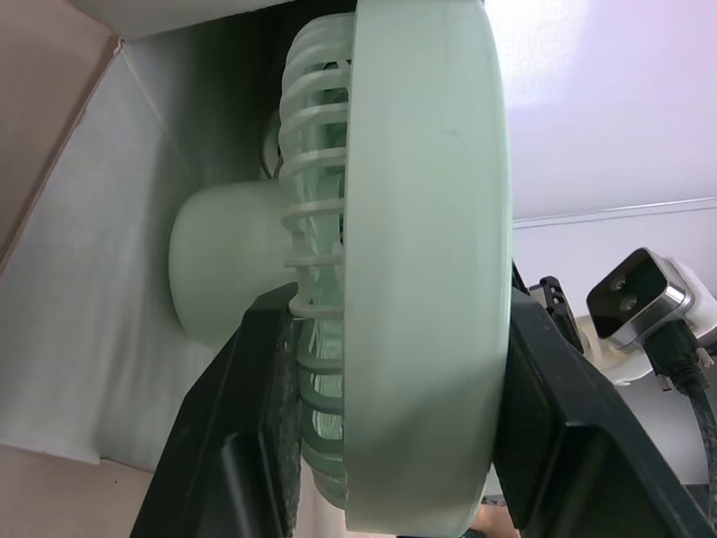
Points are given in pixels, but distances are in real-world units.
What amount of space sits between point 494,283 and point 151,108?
0.094 m

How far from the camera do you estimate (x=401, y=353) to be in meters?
0.061

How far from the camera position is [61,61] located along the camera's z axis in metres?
0.083

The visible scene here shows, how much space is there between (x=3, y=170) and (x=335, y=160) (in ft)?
0.177

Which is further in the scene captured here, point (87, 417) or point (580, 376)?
point (87, 417)

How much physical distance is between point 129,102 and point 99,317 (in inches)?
1.93

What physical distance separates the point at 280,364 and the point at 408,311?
0.020 m

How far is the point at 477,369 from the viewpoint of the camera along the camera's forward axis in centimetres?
6.1

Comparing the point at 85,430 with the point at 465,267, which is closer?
the point at 465,267

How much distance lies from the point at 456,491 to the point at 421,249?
0.040 m

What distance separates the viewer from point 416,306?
61mm

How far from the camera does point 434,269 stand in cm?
6.1

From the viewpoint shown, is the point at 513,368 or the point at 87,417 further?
the point at 87,417

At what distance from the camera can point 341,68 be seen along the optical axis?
0.228 ft

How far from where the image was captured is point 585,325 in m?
0.229

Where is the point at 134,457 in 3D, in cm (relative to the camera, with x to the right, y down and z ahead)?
(-5.0, 4.2, 9.6)

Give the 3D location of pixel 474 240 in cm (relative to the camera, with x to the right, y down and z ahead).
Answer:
(1.6, -0.4, 6.2)

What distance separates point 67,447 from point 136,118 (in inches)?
2.81

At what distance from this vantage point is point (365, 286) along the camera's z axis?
62 mm

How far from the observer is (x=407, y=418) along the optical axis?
0.062 metres

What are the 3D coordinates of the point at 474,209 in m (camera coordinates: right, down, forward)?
(0.016, -0.008, 0.063)
